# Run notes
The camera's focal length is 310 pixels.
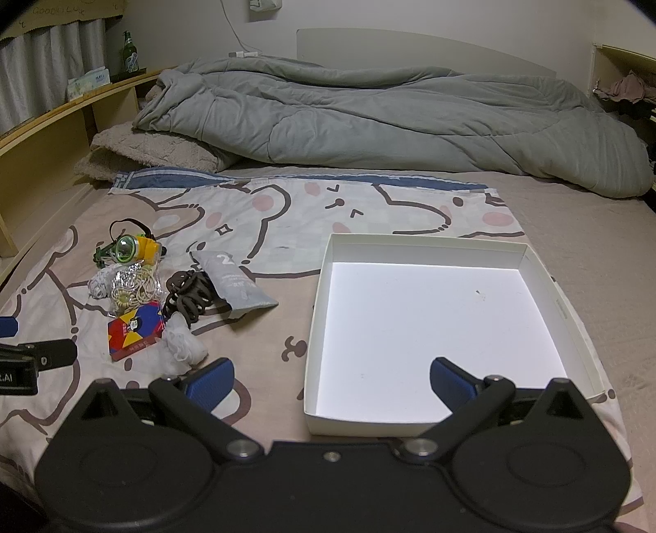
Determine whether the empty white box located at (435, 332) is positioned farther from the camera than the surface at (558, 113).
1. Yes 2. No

2

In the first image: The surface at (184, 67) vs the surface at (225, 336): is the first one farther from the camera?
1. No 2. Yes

2

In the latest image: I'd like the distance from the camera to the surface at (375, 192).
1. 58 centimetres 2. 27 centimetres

1

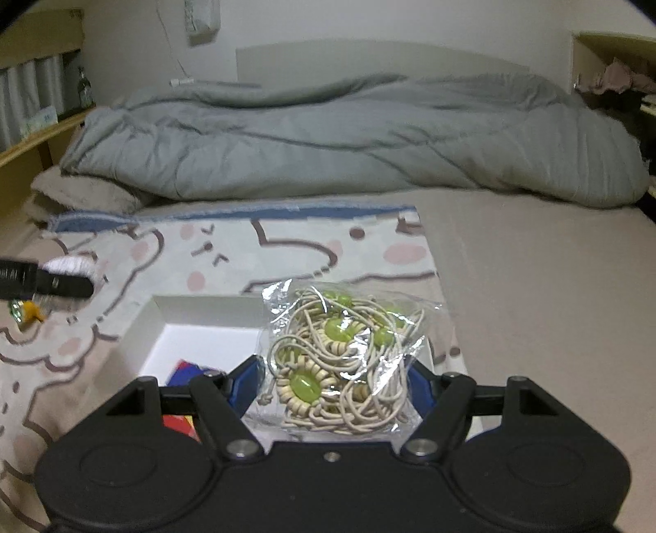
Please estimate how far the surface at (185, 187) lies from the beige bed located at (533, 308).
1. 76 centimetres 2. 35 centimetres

1

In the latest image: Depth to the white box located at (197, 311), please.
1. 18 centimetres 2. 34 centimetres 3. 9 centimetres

2

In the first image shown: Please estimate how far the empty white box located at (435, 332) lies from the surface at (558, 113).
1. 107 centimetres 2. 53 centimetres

1

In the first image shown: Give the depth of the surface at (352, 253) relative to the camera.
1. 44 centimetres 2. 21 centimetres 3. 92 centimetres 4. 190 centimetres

1

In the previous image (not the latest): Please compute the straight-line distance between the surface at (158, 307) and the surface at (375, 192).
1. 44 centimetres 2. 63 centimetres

1

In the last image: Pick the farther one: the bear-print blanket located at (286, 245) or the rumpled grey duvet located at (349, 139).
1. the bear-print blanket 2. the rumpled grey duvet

2

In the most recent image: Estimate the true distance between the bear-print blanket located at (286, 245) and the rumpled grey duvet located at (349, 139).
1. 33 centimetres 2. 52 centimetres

1

